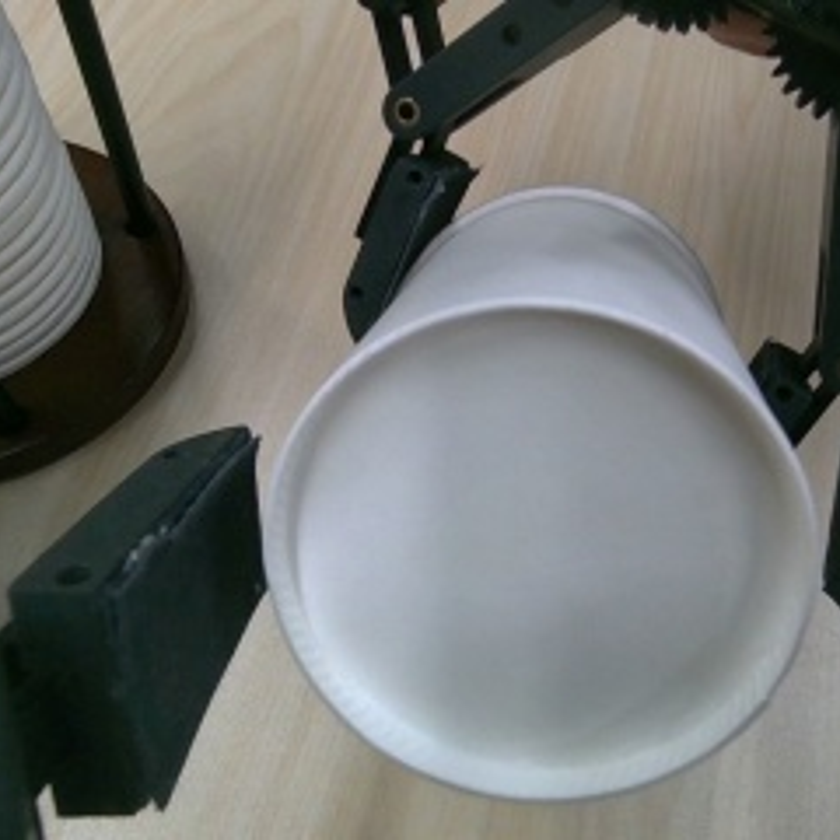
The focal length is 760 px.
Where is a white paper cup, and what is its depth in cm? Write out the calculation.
Pixel: (547, 568)
Edges: (285, 633), (760, 400)
Size in the image = √((760 - 285)² + (633 - 400)²) = 529 px
True size ≈ 4.8 cm
Depth = focal length × true size / size in the image = 760 × 4.8 / 529 = 6.9 cm
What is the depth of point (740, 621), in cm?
7.1
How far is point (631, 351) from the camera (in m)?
0.065
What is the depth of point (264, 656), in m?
0.169
